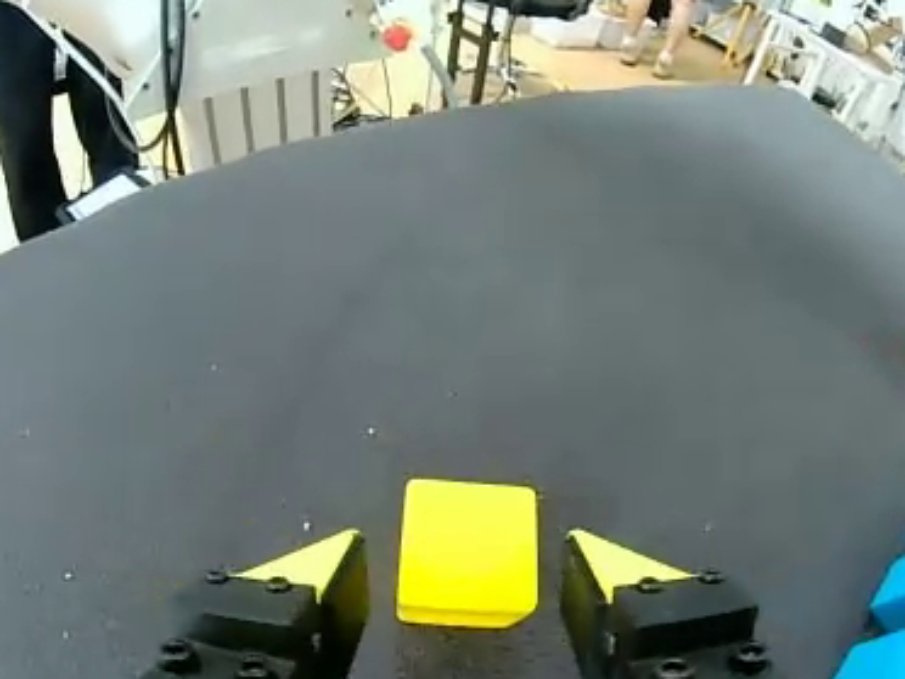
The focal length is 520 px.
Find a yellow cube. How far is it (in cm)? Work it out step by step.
Position in the image: (470, 534)
Endpoints: (402, 550), (536, 560)
Size in the image = sqrt((536 - 402)^2 + (560 - 550)^2) = 134 px
True size: about 2.8 cm
Depth = focal length * true size / size in the image = 520 * 2.8 / 134 = 10.9 cm
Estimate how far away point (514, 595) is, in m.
0.099
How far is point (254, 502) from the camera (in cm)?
13.2
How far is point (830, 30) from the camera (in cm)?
143.6
